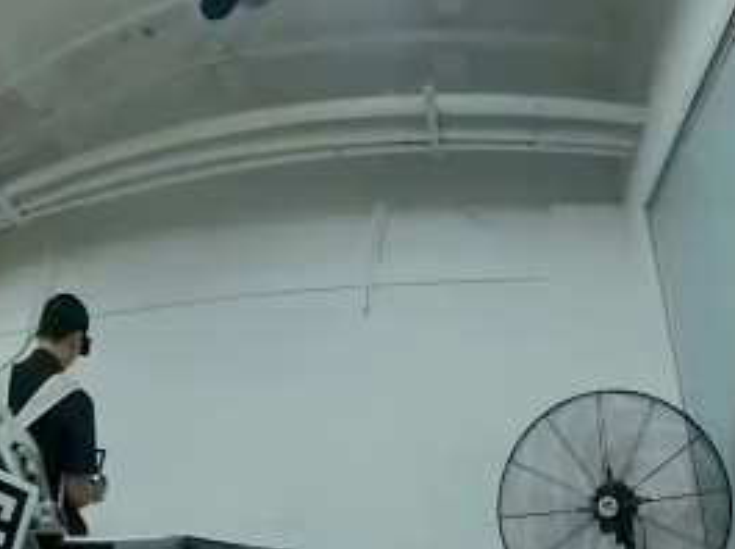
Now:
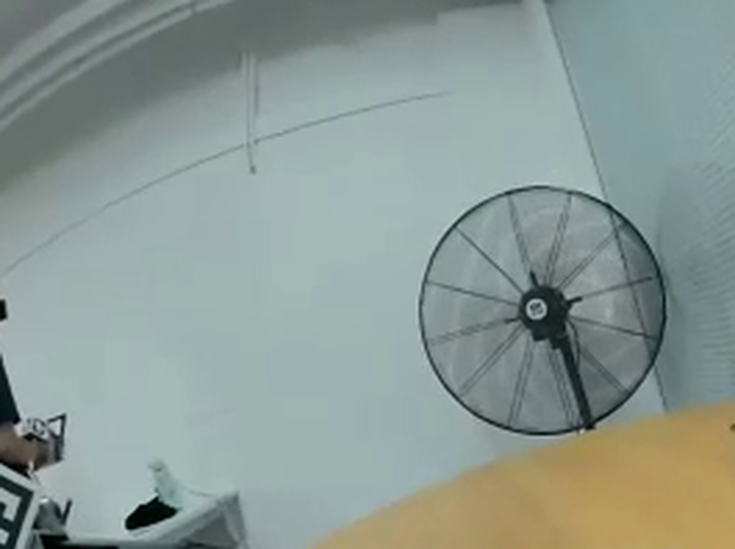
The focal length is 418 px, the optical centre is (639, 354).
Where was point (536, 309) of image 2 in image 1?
[608, 506]
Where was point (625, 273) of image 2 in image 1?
[695, 482]
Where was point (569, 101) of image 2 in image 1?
[659, 306]
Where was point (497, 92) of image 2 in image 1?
[595, 286]
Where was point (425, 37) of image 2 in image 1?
[538, 224]
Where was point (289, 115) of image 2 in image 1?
[409, 270]
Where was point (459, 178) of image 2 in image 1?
[551, 361]
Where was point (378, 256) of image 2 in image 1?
[466, 419]
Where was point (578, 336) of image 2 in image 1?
[643, 535]
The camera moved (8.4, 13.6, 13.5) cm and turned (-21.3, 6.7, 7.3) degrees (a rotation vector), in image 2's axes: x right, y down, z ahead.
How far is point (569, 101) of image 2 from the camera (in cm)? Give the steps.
Match in image 1: (659, 306)
Lens distortion: too large to triangulate
Depth by eye ≈ 146.2 cm
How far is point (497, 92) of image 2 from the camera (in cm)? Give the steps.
Match in image 1: (595, 286)
Lens distortion: too large to triangulate
Depth by eye ≈ 153.8 cm
